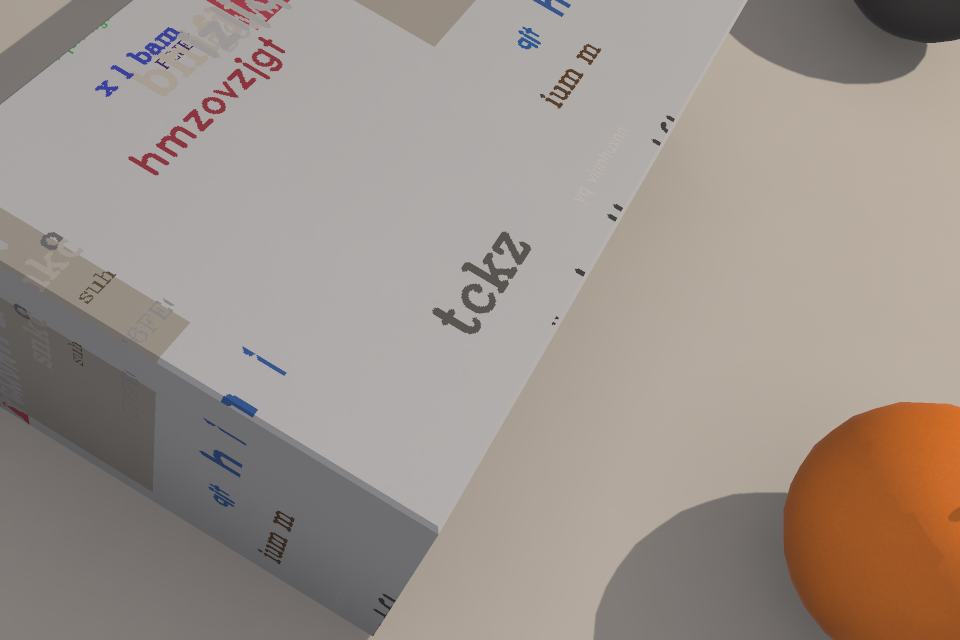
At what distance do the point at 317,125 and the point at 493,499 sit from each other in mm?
94

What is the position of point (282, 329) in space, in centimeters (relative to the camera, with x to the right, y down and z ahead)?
(-3.4, 0.2, 18.1)

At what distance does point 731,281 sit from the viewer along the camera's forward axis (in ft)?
0.981

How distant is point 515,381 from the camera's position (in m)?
0.189

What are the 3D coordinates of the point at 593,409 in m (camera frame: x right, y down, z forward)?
(0.029, 0.023, 0.263)

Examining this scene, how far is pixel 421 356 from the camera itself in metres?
0.186

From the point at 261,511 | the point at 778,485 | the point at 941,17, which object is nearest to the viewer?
the point at 261,511

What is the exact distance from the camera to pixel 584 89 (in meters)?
0.235

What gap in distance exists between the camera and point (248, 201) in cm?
19.4

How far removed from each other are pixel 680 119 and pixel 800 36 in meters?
0.075

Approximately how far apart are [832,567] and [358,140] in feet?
0.432

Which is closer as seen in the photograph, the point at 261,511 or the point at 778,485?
the point at 261,511

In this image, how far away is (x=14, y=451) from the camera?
21.8 cm

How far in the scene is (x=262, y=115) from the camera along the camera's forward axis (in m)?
0.206

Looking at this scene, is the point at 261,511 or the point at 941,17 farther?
the point at 941,17

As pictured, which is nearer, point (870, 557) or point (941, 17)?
point (870, 557)

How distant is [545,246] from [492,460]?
63 mm

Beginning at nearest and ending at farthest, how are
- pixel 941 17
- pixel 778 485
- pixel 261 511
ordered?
pixel 261 511 < pixel 778 485 < pixel 941 17

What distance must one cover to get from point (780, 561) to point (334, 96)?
15.2cm

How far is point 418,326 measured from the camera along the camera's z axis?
0.189m

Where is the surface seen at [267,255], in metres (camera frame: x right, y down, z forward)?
(-0.038, -0.012, 0.189)

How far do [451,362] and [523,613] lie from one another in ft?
0.237

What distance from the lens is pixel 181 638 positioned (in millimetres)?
207
